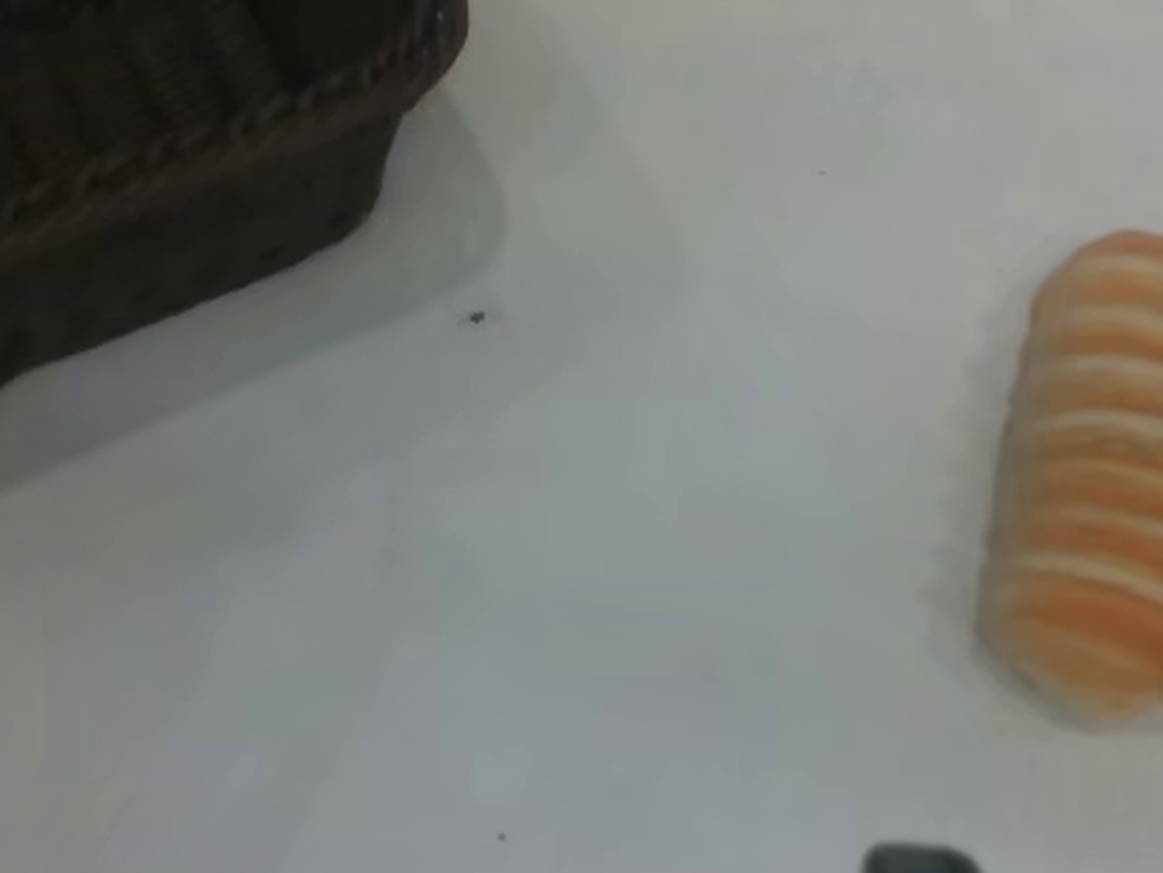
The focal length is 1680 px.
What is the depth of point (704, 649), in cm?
46.9
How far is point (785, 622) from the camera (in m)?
0.472
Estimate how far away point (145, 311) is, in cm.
50.8
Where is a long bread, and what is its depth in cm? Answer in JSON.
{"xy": [1120, 505], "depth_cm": 43.6}
